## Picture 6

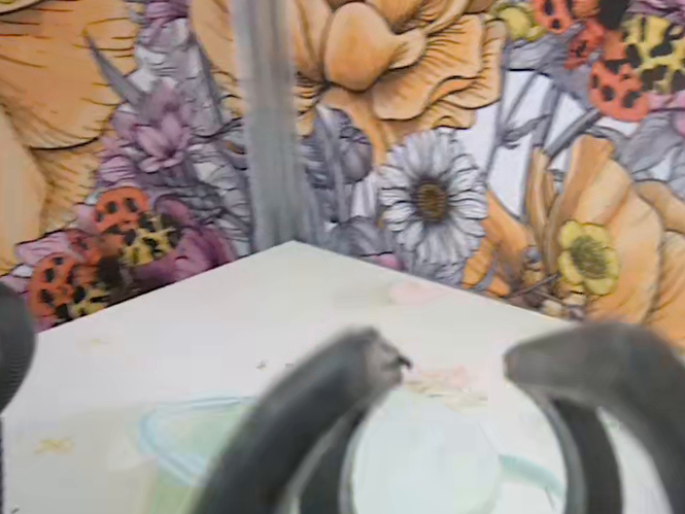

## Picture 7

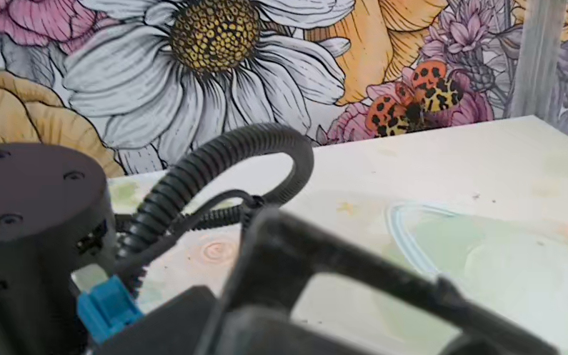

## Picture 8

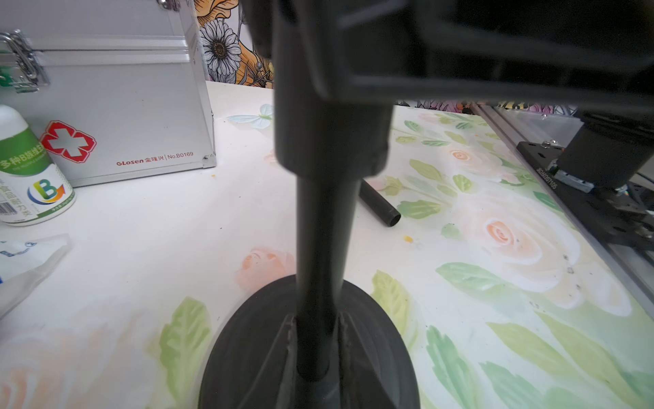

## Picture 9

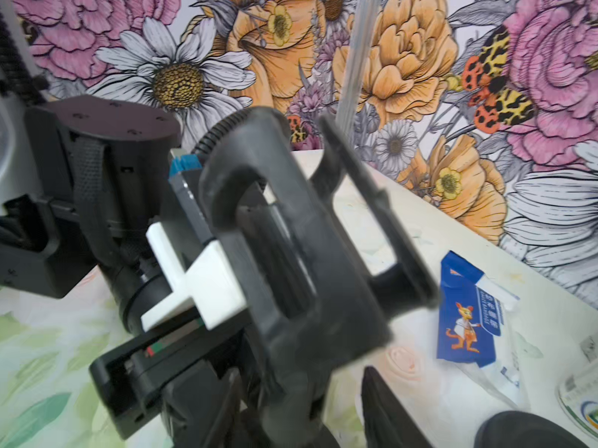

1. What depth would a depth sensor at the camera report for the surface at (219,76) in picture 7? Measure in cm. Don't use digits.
sixty-two centimetres
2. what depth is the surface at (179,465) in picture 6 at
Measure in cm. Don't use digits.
forty centimetres
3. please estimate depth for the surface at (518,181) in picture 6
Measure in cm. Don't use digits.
fifty-nine centimetres
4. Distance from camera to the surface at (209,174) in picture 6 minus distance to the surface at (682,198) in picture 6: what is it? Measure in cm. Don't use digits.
twenty-four centimetres
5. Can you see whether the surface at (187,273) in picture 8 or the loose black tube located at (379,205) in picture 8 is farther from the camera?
the loose black tube located at (379,205) in picture 8
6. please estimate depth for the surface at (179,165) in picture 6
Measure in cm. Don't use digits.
seventy-two centimetres
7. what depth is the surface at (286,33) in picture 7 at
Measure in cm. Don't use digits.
sixty-one centimetres
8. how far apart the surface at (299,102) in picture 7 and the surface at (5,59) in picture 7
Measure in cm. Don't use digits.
thirty centimetres
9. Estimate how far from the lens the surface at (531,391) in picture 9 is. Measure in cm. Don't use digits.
twenty-four centimetres
